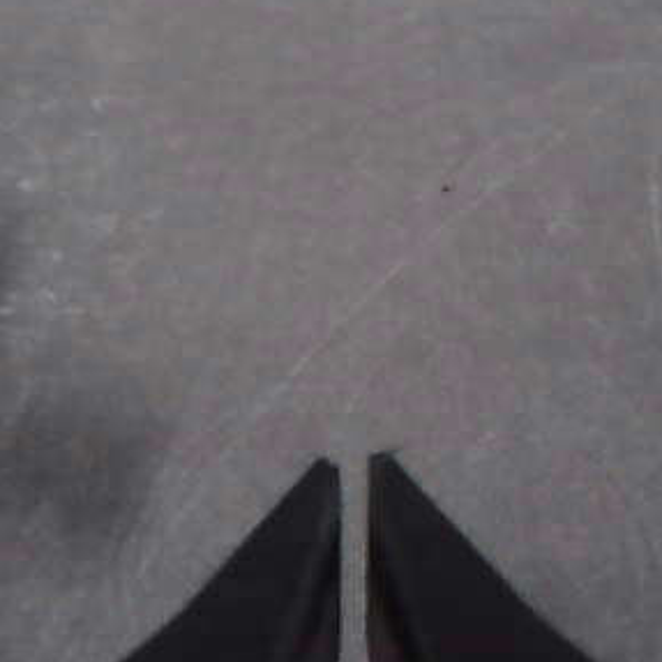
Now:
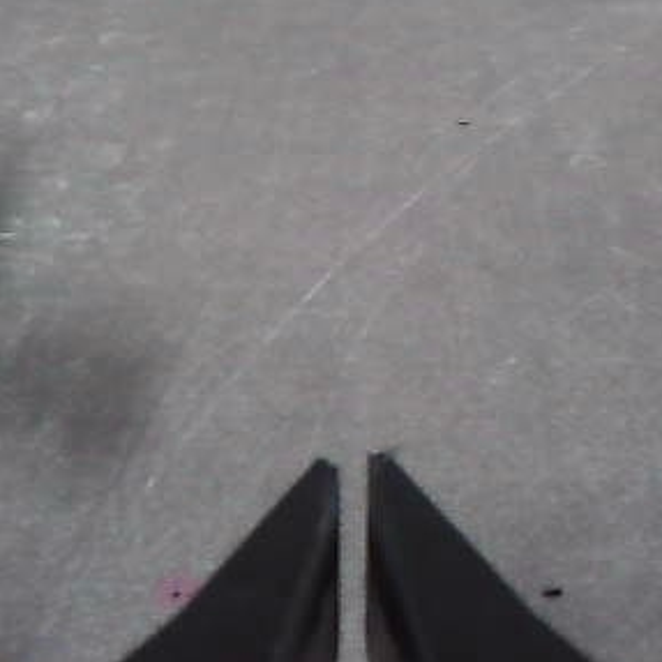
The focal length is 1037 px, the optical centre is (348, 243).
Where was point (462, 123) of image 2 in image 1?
[444, 189]
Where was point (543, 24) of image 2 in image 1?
[522, 84]
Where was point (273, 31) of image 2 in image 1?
[261, 93]
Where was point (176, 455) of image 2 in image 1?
[168, 537]
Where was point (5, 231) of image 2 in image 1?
[2, 307]
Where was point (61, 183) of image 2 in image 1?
[55, 255]
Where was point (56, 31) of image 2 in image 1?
[50, 95]
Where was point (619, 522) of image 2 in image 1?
[591, 601]
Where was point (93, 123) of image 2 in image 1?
[86, 192]
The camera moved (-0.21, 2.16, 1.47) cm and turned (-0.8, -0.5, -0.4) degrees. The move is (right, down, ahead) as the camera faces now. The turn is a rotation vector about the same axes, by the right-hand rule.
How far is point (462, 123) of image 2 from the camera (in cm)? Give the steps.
Same point in image 1: (444, 189)
Lens distortion: small
Without the rotation = (444, 189) rotated by (0.8, 0.5, 0.4) degrees = (454, 175)
Parallax in y = 175 - 123 = 52 px
Pixels from centre = 175 - 243 = -68 px
Depth = (focal length * move down - pixels from centre * move ahead) / parallax = (1037 * 2.16 - (-68) * 1.47) / 52 = (2239.92 - (-99.96)) / 52 = 2339.88 / 52 = 45.0 cm
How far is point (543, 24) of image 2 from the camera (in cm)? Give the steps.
Same point in image 1: (522, 84)
Lens distortion: small
Without the rotation = (522, 84) rotated by (0.8, 0.5, 0.4) degrees = (533, 70)
Parallax in y = 70 - 24 = 46 px
Pixels from centre = 70 - 243 = -173 px
Depth = (focal length * move down - pixels from centre * move ahead) / parallax = (1037 * 2.16 - (-173) * 1.47) / 46 = (2239.92 - (-254.31)) / 46 = 2494.23 / 46 = 54.2 cm
